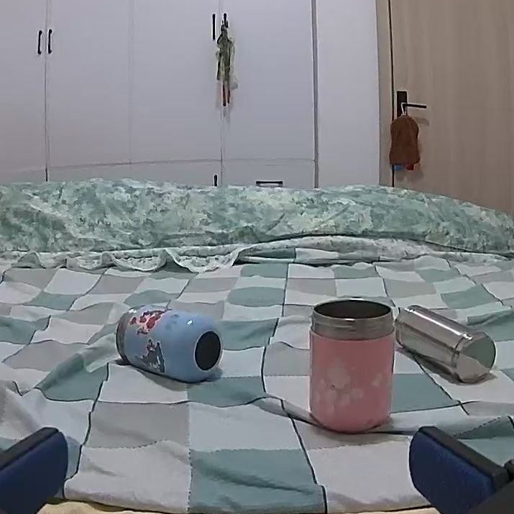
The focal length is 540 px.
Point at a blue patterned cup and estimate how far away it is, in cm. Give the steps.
Position in the image: (169, 343)
Edges: (159, 376), (176, 310)
Span in pixels = √((176 - 159)² + (376 - 310)²) = 68 px
Actual span ≈ 7.9 cm
Depth = focal length × actual span / span in pixels = 540 × 7.9 / 68 = 62.7 cm
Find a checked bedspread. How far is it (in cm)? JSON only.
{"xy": [171, 431], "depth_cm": 48.8}
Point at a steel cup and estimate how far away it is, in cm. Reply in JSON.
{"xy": [446, 341], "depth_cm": 62.0}
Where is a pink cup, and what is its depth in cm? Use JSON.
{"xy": [351, 366], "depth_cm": 47.3}
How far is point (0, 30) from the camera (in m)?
2.272
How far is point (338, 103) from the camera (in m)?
2.320
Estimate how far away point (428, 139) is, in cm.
233.9
